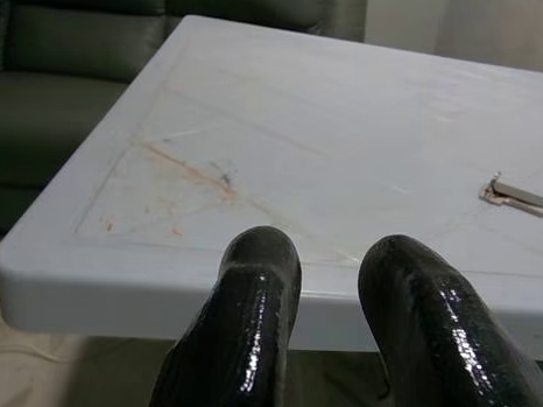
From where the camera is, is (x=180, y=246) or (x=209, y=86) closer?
(x=180, y=246)

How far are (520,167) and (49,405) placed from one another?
94.9cm

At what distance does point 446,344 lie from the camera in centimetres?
6.4

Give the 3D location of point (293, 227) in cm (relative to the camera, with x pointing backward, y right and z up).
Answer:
(-31.2, 1.4, -1.6)

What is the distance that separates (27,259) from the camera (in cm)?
25.4

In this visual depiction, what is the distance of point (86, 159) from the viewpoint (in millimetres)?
360

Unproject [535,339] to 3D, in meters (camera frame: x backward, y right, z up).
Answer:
(-0.270, 0.156, -0.081)

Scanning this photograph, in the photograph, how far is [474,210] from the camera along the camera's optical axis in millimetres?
367

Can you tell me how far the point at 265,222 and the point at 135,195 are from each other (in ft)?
0.294

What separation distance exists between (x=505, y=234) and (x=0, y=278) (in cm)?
32.4

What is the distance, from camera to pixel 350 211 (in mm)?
341

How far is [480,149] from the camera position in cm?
49.3

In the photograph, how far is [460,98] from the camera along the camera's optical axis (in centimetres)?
68.9

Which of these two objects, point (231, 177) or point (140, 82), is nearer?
point (231, 177)

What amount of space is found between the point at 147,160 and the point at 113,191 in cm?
5.3

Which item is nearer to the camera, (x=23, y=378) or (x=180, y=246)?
(x=180, y=246)

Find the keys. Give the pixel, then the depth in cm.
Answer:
(516,195), 39.5 cm

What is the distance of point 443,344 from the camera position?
64 mm
